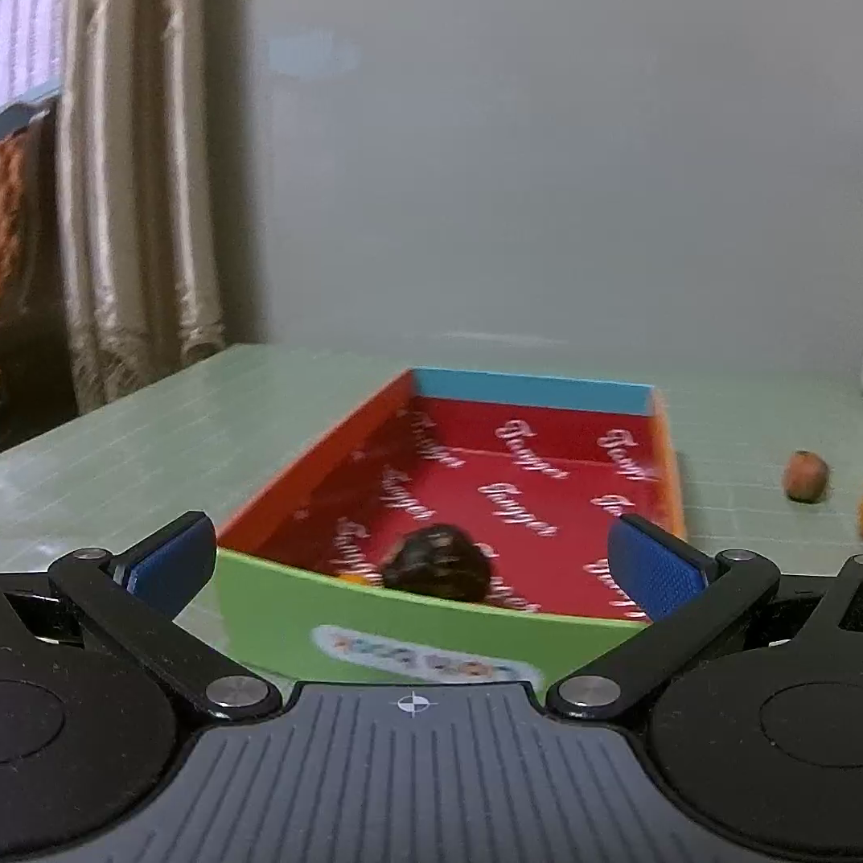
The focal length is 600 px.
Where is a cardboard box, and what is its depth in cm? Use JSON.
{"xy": [414, 638], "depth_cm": 17.8}
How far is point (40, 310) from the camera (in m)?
0.694
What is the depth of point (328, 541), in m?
0.295
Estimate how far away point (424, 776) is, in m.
0.048
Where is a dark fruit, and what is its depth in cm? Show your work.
Position in the image: (435, 563)
Edges: (391, 553), (492, 569)
Size in pixels = sqrt((492 - 391)^2 + (569 - 553)^2) = 102 px
Physical size ≈ 4.0 cm
Depth = focal length * physical size / size in pixels = 600 * 4.0 / 102 = 23.5 cm
